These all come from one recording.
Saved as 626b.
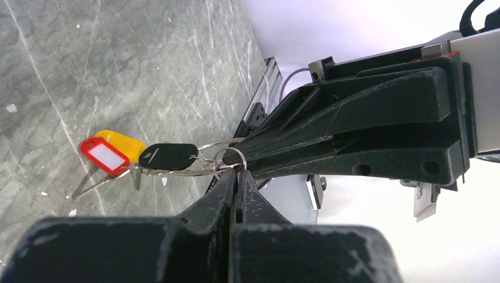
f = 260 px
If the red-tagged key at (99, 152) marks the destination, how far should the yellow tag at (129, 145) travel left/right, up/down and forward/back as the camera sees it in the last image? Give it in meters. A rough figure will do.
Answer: left 0.01 meters, down 0.00 meters and back 0.03 meters
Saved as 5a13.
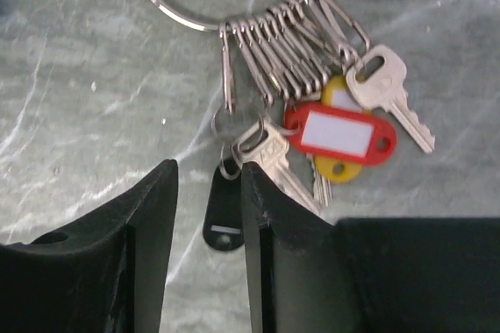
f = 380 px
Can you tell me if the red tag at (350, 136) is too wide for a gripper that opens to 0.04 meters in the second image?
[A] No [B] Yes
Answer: [A]
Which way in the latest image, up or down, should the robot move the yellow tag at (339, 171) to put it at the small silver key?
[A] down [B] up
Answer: [B]
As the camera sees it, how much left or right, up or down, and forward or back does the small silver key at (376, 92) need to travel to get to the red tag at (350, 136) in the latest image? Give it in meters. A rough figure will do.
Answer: left 0.01 meters, down 0.02 meters and forward 0.00 meters
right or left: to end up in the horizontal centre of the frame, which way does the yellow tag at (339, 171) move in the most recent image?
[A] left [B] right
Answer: [A]
